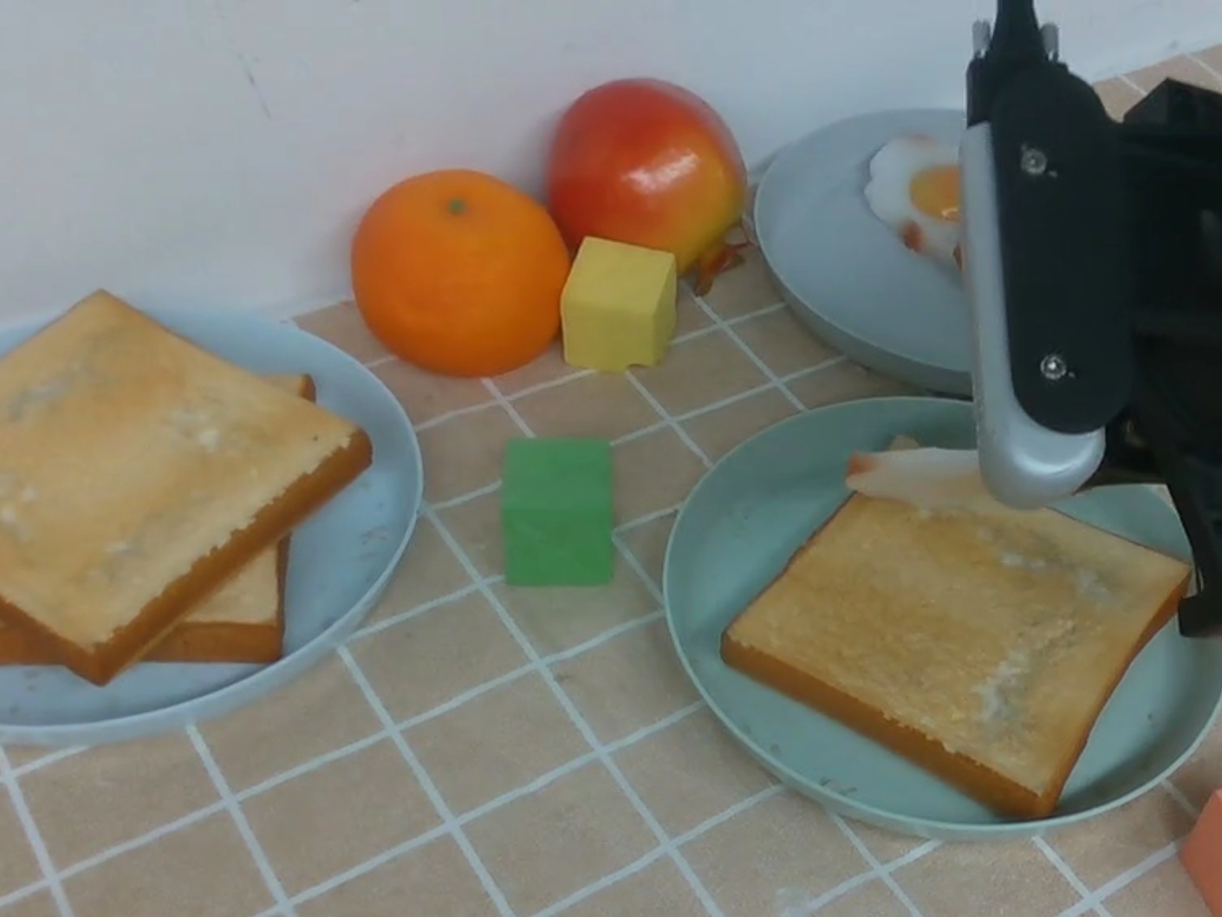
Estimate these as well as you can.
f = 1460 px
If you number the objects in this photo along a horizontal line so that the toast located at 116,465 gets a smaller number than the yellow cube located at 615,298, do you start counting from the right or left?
Left.

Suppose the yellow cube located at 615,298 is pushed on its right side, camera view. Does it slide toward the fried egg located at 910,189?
No.

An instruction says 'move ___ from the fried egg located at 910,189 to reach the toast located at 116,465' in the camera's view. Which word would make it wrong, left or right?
Right.

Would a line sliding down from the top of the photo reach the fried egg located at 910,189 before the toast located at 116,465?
Yes.

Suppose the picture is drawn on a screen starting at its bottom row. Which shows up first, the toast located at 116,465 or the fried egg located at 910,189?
The toast.

